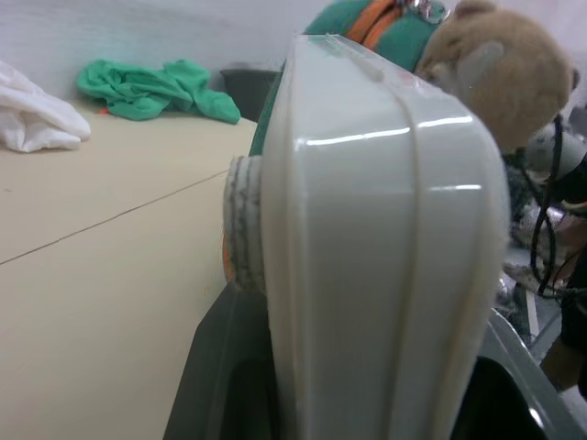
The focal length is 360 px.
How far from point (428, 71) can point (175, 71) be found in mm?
680

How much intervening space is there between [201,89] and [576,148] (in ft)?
2.238

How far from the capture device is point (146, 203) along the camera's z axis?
1.417ft

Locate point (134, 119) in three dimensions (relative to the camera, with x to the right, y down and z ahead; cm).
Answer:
(-29.1, -18.7, 65.7)

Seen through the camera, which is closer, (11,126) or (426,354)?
(426,354)

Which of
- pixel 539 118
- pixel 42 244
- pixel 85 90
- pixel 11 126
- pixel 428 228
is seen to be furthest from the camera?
pixel 85 90

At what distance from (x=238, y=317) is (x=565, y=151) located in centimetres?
38.9

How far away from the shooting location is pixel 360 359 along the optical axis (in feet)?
0.212

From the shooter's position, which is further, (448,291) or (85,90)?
(85,90)

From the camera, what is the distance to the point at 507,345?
0.071m

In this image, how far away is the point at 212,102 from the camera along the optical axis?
0.766 meters

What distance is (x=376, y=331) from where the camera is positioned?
0.206ft

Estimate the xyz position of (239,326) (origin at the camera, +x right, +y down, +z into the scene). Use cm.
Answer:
(-1.0, 1.9, 6.6)

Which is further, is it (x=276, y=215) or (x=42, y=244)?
(x=42, y=244)

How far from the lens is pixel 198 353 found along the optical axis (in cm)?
6.4

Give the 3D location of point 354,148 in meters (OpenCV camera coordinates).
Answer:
(0.010, -0.012, 0.060)

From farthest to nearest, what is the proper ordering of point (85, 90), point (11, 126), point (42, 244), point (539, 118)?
1. point (85, 90)
2. point (11, 126)
3. point (42, 244)
4. point (539, 118)

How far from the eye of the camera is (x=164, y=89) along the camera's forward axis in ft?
2.275

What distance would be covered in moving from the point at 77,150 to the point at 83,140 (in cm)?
3.3

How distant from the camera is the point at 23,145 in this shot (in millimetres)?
472

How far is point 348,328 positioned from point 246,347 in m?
0.019

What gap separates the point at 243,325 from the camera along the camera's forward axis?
0.218 ft
